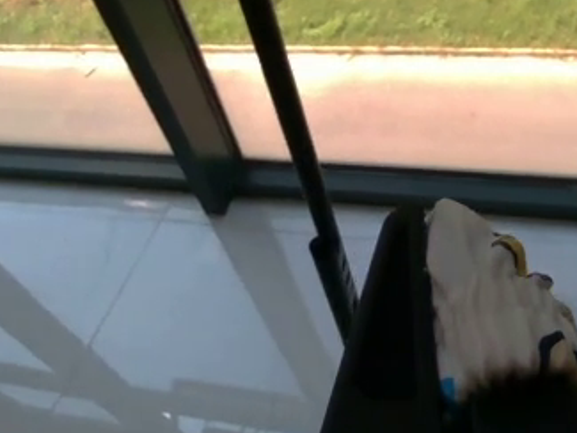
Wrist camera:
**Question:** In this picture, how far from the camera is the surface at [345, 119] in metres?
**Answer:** 1.31 meters.

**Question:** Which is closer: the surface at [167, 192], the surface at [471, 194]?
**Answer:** The surface at [471, 194].

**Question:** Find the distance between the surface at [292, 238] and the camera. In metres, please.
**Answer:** 1.26 meters.

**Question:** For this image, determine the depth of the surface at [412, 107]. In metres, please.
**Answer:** 1.23 meters.

